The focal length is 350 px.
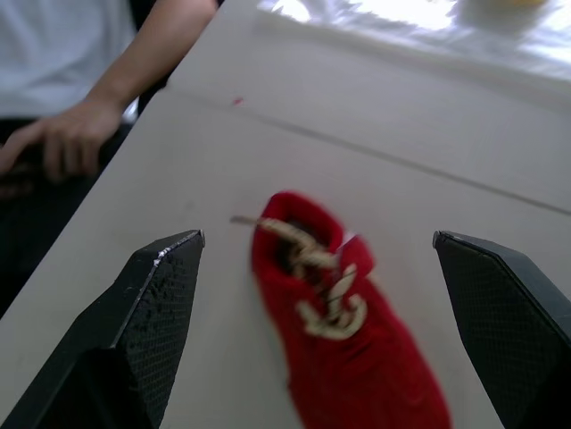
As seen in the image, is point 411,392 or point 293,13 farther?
point 293,13

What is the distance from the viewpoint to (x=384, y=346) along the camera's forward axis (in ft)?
0.533

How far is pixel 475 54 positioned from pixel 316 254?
0.251m

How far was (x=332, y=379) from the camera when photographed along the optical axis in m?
0.165

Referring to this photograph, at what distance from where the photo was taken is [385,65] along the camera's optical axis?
0.973ft

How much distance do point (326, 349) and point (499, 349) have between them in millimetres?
105

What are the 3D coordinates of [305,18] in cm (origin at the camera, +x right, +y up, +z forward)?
(1.8, 18.2, 32.4)

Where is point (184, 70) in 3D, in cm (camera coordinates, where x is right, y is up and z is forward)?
(-9.1, 12.7, 30.9)

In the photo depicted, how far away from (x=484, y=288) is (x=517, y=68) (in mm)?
298

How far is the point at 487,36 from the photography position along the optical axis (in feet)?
1.004

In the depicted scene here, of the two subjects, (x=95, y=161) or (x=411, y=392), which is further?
(x=95, y=161)

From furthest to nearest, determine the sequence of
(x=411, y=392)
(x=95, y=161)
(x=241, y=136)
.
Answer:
(x=95, y=161)
(x=241, y=136)
(x=411, y=392)

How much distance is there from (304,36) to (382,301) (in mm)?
250

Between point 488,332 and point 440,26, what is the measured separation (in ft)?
1.057

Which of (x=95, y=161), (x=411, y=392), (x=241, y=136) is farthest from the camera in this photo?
(x=95, y=161)

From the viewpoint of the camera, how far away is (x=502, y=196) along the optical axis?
24.3 centimetres

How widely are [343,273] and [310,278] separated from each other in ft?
0.054

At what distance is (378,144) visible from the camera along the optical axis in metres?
0.264

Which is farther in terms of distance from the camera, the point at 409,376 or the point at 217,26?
the point at 217,26

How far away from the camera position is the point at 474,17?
0.316 m

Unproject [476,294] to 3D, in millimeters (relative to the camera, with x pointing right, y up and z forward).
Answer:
(43, -18, 79)

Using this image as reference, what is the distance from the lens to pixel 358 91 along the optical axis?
0.939 feet

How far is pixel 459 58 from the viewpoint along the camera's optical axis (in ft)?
0.976
